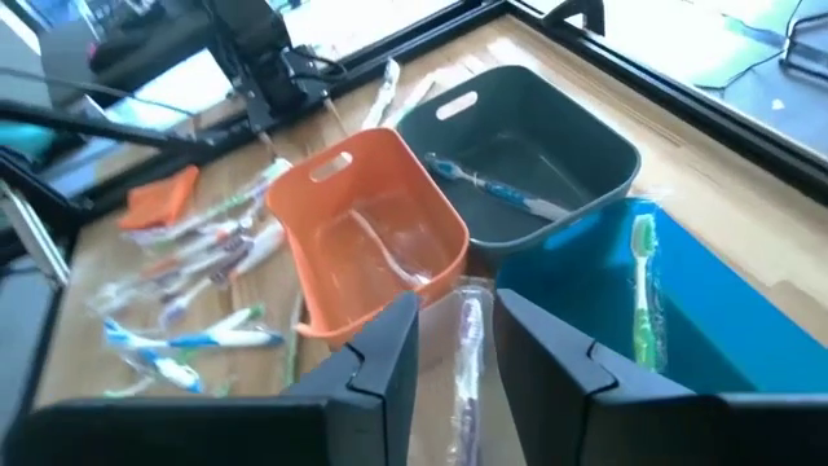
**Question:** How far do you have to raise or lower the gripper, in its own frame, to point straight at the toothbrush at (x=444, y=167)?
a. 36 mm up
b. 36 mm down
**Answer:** b.

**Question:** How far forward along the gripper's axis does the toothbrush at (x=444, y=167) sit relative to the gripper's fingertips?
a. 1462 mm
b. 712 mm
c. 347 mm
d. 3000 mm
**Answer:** c.

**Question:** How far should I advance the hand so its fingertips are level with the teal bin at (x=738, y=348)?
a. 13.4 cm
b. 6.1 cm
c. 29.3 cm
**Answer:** a.

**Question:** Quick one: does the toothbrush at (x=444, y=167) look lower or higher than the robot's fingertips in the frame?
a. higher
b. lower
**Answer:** a.

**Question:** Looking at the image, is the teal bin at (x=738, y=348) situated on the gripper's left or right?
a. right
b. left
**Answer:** a.

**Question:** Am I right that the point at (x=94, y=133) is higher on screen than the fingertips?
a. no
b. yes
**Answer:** b.

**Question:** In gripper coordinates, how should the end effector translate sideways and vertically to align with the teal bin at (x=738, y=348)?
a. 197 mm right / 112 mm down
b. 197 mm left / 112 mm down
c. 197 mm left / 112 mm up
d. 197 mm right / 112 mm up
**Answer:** a.

